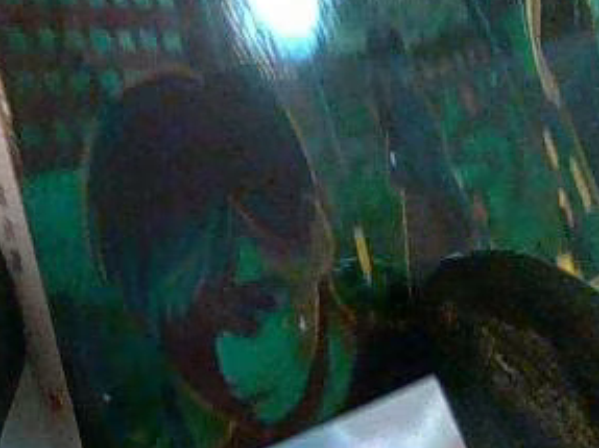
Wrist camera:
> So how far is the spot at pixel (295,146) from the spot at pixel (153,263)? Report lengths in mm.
24mm.
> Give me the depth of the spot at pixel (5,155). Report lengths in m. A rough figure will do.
0.08m.
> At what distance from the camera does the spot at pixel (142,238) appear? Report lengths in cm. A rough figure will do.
9cm.
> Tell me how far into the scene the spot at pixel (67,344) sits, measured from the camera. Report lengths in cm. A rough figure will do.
8cm.
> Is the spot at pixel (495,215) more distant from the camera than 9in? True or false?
False.
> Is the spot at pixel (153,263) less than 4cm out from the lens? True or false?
False.
